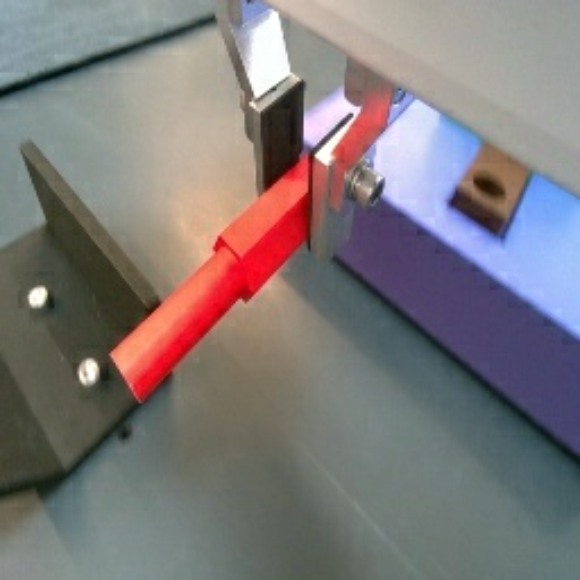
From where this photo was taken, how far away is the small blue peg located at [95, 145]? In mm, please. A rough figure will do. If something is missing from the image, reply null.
null

Please compute the straight-line distance between the fixture located at [66, 343] and point [556, 495]. In mm, please. A rough figure will do. If something is missing from the image, reply null.
257 mm

Find the peg and give the pixel. If something is missing from the image, reply null.
[205, 316]

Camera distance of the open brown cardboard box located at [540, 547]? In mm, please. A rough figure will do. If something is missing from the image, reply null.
null

